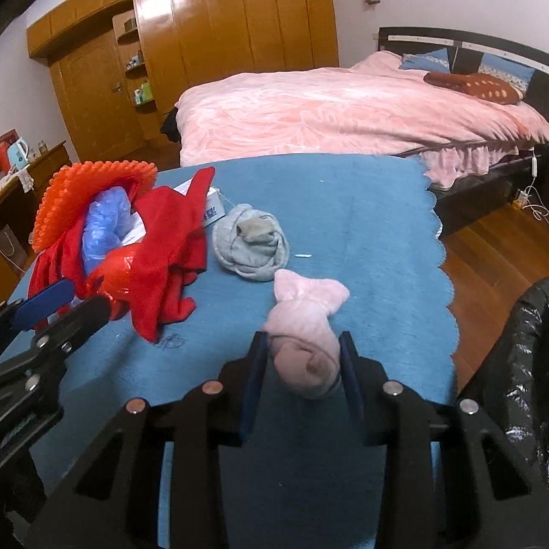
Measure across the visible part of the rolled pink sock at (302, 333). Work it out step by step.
True span ≈ 3.4 cm
Opposite edges: (262, 329), (338, 338)
Apparent span = √((338 − 262)² + (338 − 329)²) = 77 px
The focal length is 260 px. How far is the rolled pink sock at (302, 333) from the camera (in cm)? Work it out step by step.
Depth = focal length × true span ÷ apparent span = 260 × 3.4 ÷ 77 = 11.5 cm
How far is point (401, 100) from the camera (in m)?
0.550
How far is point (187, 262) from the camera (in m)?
0.177
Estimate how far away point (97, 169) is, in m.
0.153
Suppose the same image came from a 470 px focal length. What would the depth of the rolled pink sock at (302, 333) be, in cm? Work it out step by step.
Depth = focal length × true span ÷ apparent span = 470 × 3.4 ÷ 77 = 20.8 cm
